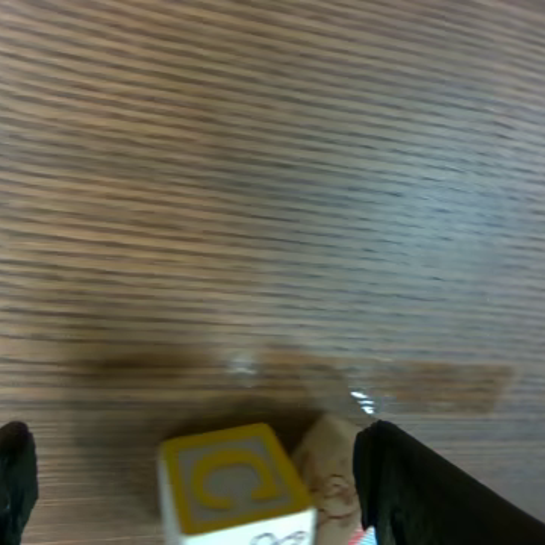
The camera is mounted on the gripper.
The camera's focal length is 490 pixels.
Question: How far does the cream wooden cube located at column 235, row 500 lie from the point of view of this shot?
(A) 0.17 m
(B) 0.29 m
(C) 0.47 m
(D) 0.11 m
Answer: D

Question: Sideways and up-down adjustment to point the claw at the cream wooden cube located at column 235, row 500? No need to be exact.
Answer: 0.01 m right, then 0.02 m down

